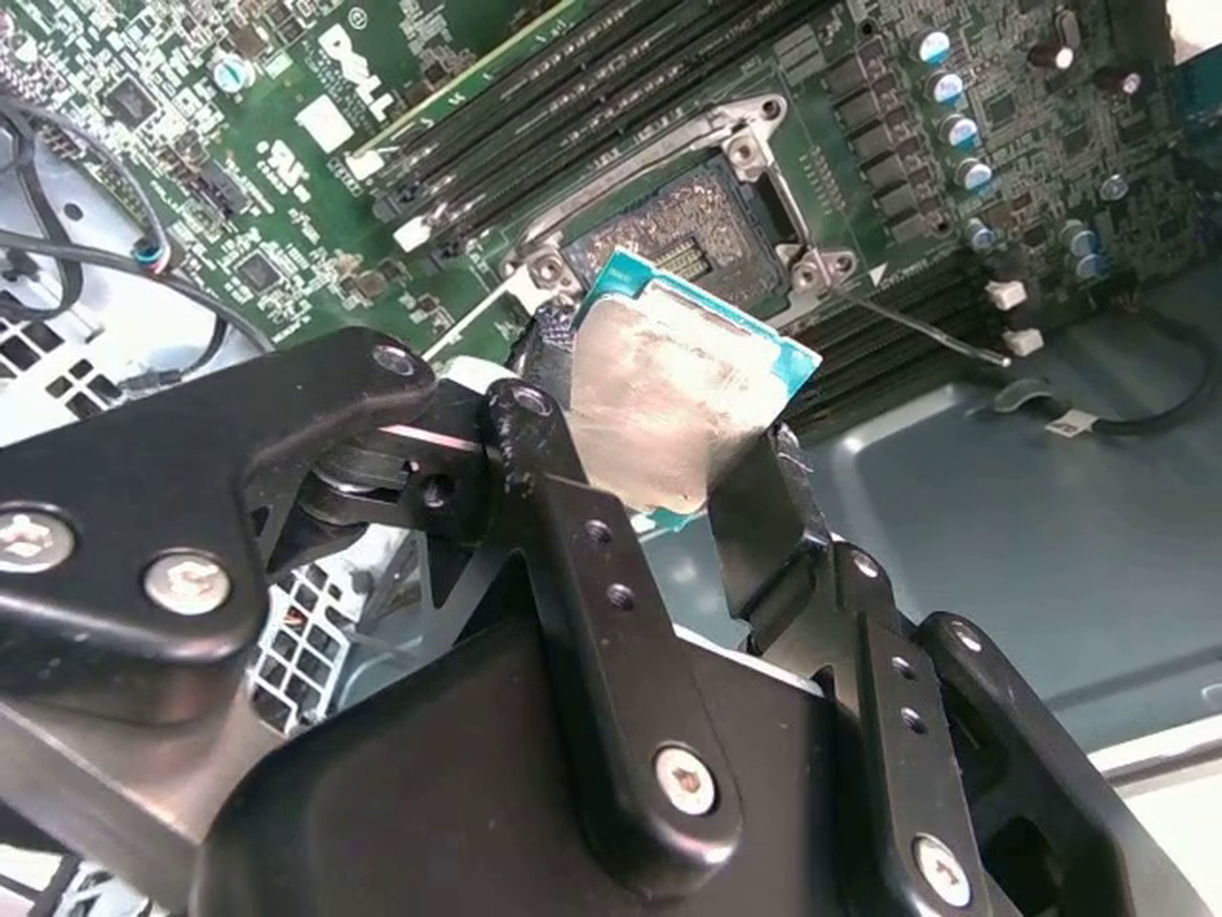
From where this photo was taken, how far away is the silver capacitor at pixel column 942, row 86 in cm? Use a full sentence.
In this image, the depth of the silver capacitor at pixel column 942, row 86 is roughly 21.1 cm.
